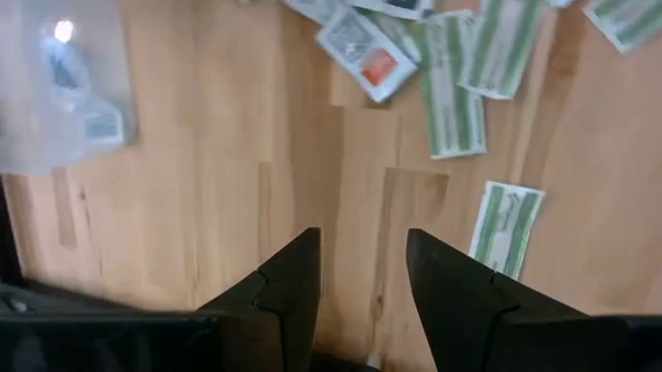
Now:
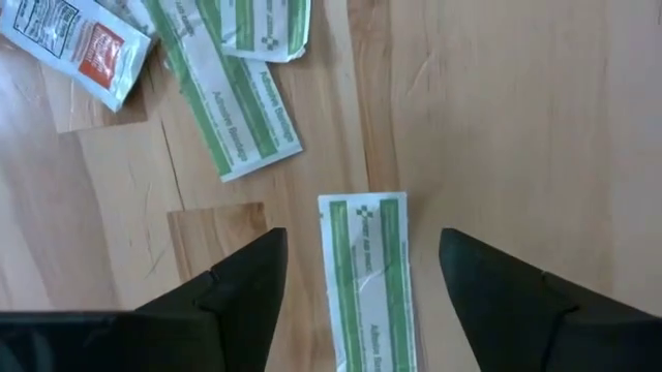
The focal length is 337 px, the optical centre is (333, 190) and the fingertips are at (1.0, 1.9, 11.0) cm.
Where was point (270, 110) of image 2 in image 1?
[474, 124]
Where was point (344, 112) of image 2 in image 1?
[520, 135]
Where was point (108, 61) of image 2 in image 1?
[382, 72]
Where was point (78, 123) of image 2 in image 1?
[346, 102]
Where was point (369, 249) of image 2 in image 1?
[508, 218]
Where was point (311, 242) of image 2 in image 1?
[472, 207]
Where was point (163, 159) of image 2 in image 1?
[395, 136]
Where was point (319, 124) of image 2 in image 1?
[501, 139]
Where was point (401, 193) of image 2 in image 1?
[541, 192]
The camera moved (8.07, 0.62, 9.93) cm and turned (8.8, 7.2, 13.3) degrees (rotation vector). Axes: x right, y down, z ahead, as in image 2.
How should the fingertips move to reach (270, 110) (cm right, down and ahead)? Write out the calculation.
Match in image 1: (474, 124)
Lens distortion: small
Without the rotation = (474, 124) rotated by (-8.8, -7.2, -13.3) degrees = (412, 154)
Disparity in x = 412 - 270 = 142 px
Pixels from centre = 412 - 333 = 79 px
Depth = (focal length * move right - pixels from centre * move ahead) / disparity = (337 * 8.07 - 79 * 9.93) / 142 = (2719.59 - 784.47) / 142 = 1935.12 / 142 = 13.6 cm
Right of the camera = (x - centre x) * depth / focal length = (270 - 333) * 13.6 / 337 = -2.5 cm
Down from the camera = (y - centre y) * depth / focal length = (110 - 190) * 13.6 / 337 = -3.2 cm
Offset = (right, down, depth) - fingertips = (-2.5, -3.2, 13.6) - (1.0, 1.9, 11.0) = (-3.5, -5.1, 2.6) cm
Between the fingers? no
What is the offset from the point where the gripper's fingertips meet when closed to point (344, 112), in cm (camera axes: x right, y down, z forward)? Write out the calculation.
Match in image 1: (520, 135)
Lens distortion: small
Without the rotation = (520, 135) rotated by (-8.8, -7.2, -13.3) degrees = (455, 155)
Disparity in x = 455 - 344 = 111 px
Pixels from centre = 455 - 333 = 122 px
Depth = (focal length * move right - pixels from centre * move ahead) / disparity = (337 * 8.07 - 122 * 9.93) / 111 = (2719.59 - 1211.46) / 111 = 1508.13 / 111 = 13.6 cm
Right of the camera = (x - centre x) * depth / focal length = (344 - 333) * 13.6 / 337 = 0.4 cm
Down from the camera = (y - centre y) * depth / focal length = (112 - 190) * 13.6 / 337 = -3.1 cm
Offset = (right, down, depth) - fingertips = (0.4, -3.1, 13.6) - (1.0, 1.9, 11.0) = (-0.6, -5.0, 2.6) cm
Between the fingers? no
